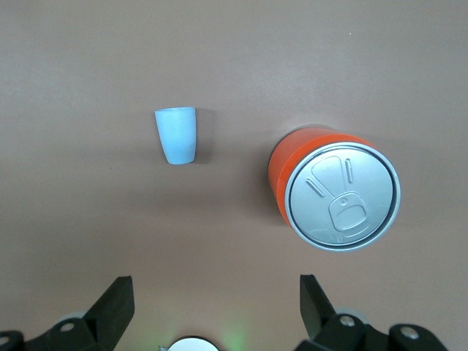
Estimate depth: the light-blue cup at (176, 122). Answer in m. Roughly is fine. 0.53
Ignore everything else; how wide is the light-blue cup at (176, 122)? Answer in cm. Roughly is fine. 7
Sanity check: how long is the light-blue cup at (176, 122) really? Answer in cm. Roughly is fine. 11
